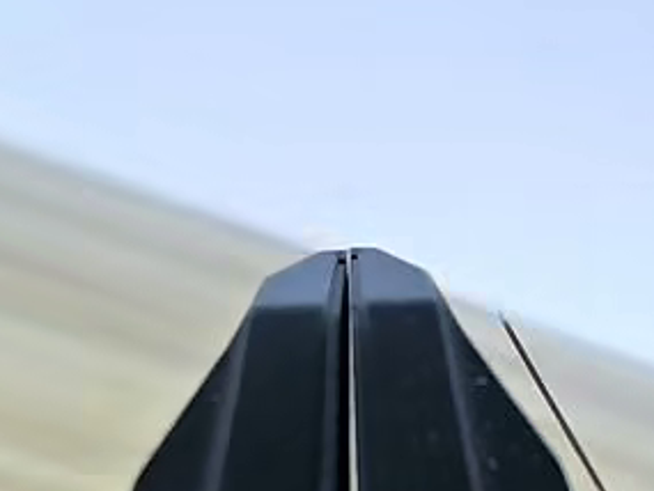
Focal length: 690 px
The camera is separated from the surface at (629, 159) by 52 cm.
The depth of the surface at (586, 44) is 49 cm.
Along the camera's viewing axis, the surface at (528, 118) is 51 cm out.
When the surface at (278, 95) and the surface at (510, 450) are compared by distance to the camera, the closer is the surface at (510, 450).
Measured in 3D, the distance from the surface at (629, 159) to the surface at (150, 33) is 37 cm.
